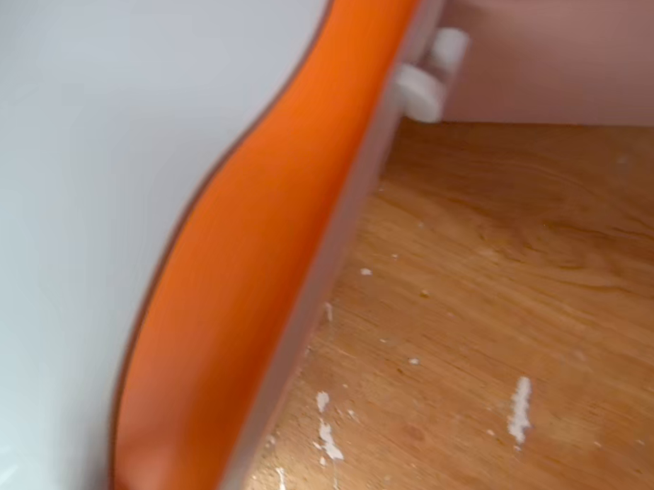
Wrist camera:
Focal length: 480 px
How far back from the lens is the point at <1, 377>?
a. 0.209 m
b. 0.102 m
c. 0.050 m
b

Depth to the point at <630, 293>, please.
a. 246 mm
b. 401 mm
a

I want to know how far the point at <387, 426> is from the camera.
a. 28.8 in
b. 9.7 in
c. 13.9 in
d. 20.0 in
b

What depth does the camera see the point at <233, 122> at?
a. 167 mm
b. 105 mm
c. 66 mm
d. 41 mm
b

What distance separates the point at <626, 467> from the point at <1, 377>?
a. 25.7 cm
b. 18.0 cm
a

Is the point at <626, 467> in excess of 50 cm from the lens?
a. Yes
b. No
b

